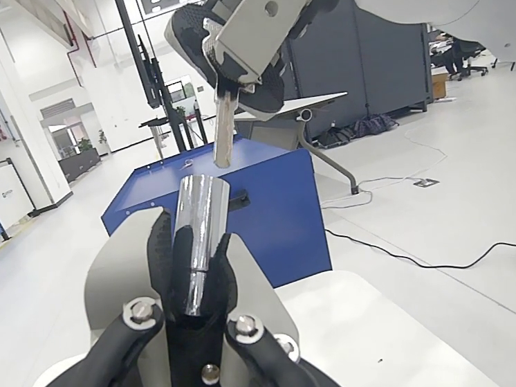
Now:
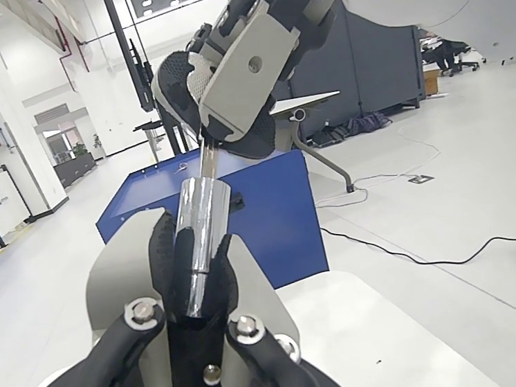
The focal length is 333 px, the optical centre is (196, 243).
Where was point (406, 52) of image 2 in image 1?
[415, 54]
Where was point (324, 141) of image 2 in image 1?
[329, 142]
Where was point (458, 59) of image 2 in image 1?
[467, 63]
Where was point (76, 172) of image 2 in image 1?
[80, 167]
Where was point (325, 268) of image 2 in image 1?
[328, 267]
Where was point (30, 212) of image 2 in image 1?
[34, 206]
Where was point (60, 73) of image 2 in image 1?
[67, 68]
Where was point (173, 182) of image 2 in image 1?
[177, 178]
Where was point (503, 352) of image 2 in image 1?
[503, 358]
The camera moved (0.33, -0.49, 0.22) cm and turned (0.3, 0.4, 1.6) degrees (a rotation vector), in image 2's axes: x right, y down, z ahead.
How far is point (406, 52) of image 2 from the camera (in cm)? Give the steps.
In image 1: (415, 54)
Lens distortion: too large to triangulate
Depth ≈ 363.9 cm
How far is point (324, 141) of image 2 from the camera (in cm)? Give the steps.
In image 1: (329, 142)
Lens distortion: small
Without the rotation = (329, 142) rotated by (-0.3, -0.4, -1.6) degrees = (323, 141)
Disparity in x = 323 - 324 = -1 px, too small to triangulate
Depth ≈ 380.9 cm
